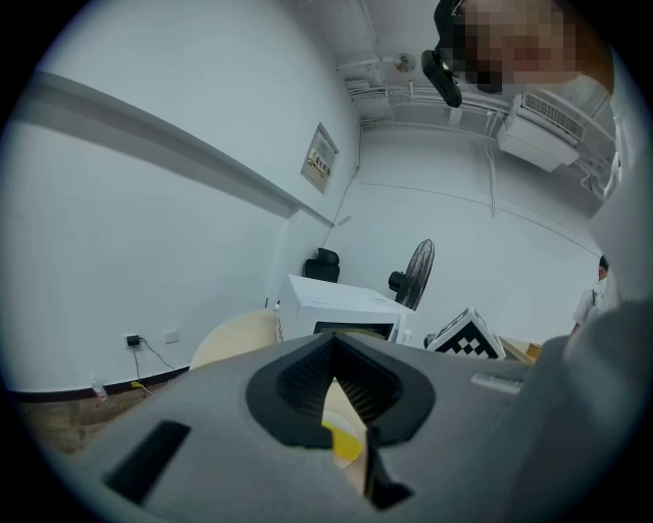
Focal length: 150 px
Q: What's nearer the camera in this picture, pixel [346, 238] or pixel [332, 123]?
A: pixel [332, 123]
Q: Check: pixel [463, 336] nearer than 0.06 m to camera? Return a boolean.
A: false
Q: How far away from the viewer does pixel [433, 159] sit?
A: 1.50 m
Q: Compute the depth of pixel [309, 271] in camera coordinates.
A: 1.52 m
